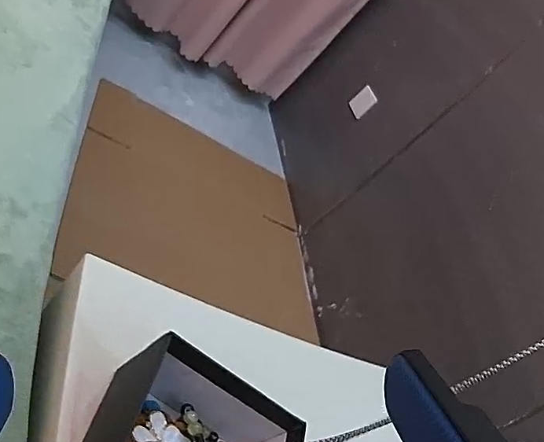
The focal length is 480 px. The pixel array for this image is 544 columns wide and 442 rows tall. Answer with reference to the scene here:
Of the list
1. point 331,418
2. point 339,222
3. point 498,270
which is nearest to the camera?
point 331,418

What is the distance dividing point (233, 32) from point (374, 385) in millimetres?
1366

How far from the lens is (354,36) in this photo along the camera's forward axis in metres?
1.591

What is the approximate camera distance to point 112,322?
0.286 m

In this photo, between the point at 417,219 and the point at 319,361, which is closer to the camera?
the point at 319,361

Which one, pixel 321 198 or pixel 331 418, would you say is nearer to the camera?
pixel 331 418

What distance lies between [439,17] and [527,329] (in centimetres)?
93.0

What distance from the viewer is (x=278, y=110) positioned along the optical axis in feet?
5.882

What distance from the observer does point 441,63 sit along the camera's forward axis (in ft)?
4.016

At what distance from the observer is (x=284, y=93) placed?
180.7 cm

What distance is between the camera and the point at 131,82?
1321 mm

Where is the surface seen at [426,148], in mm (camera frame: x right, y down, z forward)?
(392, -179, 1166)

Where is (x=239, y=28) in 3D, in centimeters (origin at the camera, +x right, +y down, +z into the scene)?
(-9.5, -64.2, 153.1)

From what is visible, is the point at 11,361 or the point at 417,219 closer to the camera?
the point at 11,361

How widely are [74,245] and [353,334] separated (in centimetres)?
66.2

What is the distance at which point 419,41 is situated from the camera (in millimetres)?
1325

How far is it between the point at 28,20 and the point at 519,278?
2.951 feet

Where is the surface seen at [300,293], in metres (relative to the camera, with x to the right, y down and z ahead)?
(0.077, 0.190, 1.261)

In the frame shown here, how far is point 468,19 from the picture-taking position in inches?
46.91

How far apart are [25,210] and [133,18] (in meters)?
1.464

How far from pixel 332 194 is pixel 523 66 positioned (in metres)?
0.642

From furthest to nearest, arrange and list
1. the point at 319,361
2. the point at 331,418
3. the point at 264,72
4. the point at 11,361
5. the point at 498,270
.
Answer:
the point at 264,72, the point at 498,270, the point at 319,361, the point at 331,418, the point at 11,361

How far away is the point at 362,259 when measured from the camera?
119.3 cm
